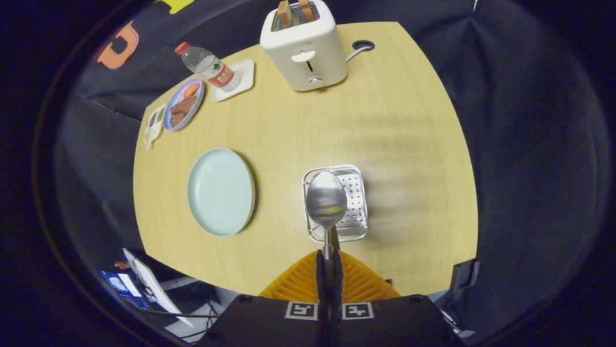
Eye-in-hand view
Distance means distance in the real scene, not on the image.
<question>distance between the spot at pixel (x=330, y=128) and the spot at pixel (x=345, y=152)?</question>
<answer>About 6.2 centimetres, straight-line.</answer>
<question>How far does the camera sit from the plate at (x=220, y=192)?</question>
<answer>It's roughly 38.9 centimetres from the lens.</answer>
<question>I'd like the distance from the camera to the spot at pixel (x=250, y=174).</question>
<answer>It's 35.9 centimetres away.</answer>
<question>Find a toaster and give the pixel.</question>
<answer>(x=303, y=46)</answer>
